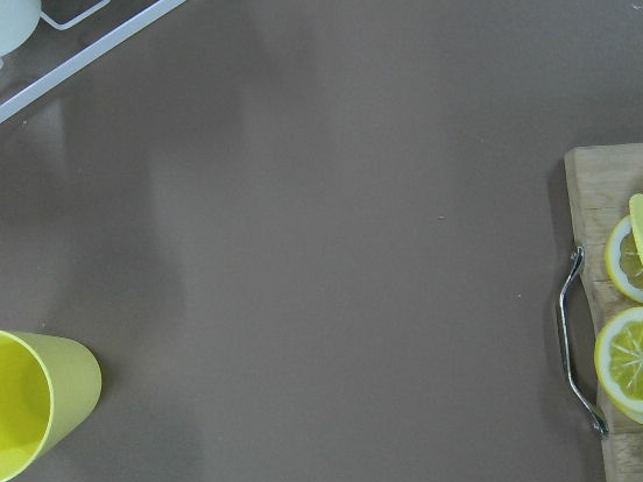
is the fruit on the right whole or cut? It's cut into slices.
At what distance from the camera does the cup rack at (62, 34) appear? 37.0 cm
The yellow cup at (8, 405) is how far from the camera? 32.3 cm
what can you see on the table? A yellow cup, a wooden board with lemon slices and a metal handle, and part of a white rack with something white by it.
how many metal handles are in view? Just one.
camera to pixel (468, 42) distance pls 36.5 cm
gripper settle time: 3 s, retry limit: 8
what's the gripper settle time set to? 3 s
